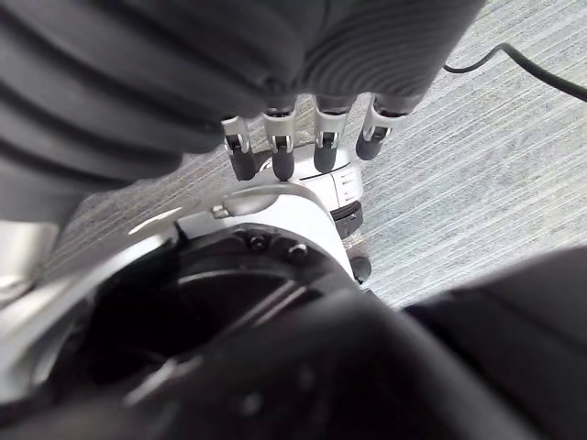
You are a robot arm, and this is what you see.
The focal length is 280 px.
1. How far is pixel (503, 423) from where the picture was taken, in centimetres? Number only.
4.3
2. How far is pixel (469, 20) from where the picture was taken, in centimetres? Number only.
7.2
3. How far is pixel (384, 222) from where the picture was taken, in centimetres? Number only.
62.6
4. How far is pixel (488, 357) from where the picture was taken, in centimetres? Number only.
5.2
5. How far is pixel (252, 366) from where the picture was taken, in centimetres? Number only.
6.1
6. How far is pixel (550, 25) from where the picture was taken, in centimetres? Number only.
51.9
